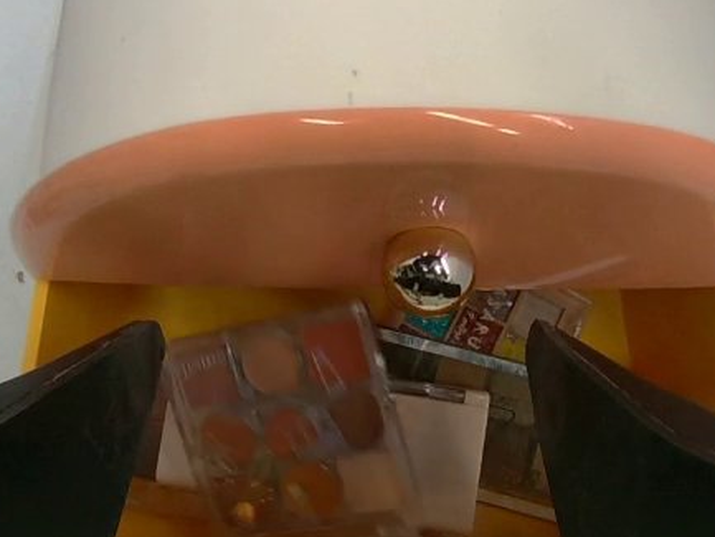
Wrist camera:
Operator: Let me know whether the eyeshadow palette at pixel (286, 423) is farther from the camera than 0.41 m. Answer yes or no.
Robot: no
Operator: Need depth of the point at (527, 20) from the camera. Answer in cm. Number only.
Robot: 12.6
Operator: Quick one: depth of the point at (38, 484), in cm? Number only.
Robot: 9.8
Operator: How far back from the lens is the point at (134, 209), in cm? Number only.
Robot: 14.4
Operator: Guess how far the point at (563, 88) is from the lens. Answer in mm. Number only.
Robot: 122
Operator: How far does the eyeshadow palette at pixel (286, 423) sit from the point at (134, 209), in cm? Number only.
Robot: 8.7
